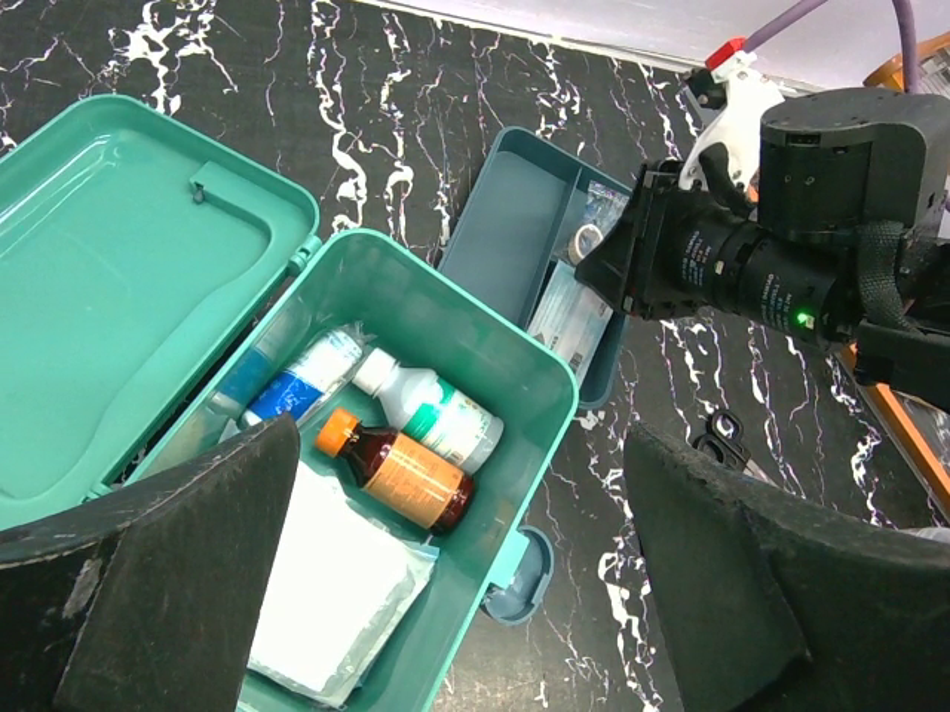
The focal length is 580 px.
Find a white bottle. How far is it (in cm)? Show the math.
Location: (423, 407)
Edges: (364, 363), (489, 454)
Size in pixels = sqrt((489 - 364)**2 + (454 - 363)**2) = 155 px
Real size ~ 9.9 cm
Distance from the camera = focal length * real size / size in pixels = 580 * 9.9 / 155 = 37.0 cm
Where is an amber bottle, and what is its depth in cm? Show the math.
Location: (401, 473)
Edges: (325, 426), (463, 512)
Size in pixels = sqrt((463 - 325)**2 + (512 - 426)**2) = 163 px
Real size ~ 10.0 cm
Distance from the camera = focal length * real size / size in pixels = 580 * 10.0 / 163 = 35.6 cm
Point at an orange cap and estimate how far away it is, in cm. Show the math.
Location: (337, 429)
Edges: (323, 452), (349, 412)
Size in pixels = sqrt((349 - 323)**2 + (452 - 412)**2) = 48 px
Real size ~ 2.8 cm
Distance from the camera = focal length * real size / size in pixels = 580 * 2.8 / 48 = 33.8 cm
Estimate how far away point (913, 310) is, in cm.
25.6
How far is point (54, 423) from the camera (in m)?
0.264
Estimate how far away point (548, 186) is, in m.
0.516
